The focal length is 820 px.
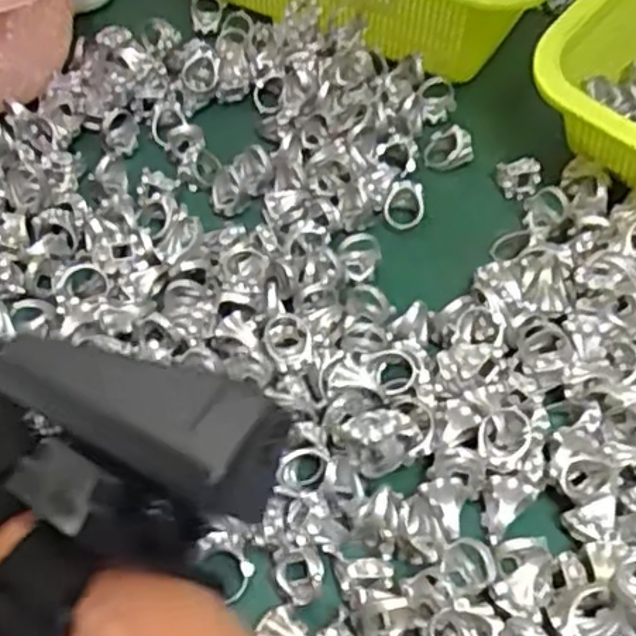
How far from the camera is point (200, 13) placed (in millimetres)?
547

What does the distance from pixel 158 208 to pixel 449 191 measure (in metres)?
0.165

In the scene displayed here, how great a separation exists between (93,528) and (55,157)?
305 millimetres

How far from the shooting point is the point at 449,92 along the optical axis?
51.0 cm

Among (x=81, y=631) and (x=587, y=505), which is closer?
(x=81, y=631)

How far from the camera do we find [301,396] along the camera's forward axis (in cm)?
34.8

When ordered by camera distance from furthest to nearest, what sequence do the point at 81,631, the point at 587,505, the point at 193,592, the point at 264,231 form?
the point at 264,231, the point at 587,505, the point at 193,592, the point at 81,631

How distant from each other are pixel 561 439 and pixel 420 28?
0.284 m

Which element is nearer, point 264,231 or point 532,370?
point 532,370

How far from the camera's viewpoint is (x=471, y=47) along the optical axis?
0.514m

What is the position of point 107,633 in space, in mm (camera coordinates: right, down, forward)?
(-44, 67, 165)

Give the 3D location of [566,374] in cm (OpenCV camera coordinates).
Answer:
(10.6, 2.5, 36.8)

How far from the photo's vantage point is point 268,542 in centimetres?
30.9

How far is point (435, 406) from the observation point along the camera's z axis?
0.355 metres

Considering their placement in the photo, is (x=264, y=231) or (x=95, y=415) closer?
(x=95, y=415)

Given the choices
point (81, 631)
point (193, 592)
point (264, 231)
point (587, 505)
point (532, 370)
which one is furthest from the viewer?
point (264, 231)

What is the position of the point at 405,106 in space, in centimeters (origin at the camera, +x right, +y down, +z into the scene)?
(4.8, -12.0, 48.9)

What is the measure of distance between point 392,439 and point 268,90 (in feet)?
0.873

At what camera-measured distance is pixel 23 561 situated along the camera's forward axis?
17.6 centimetres

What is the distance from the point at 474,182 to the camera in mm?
488

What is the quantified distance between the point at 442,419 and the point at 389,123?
20.5cm

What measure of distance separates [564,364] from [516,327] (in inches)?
1.17

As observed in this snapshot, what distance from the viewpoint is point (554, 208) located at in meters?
0.462
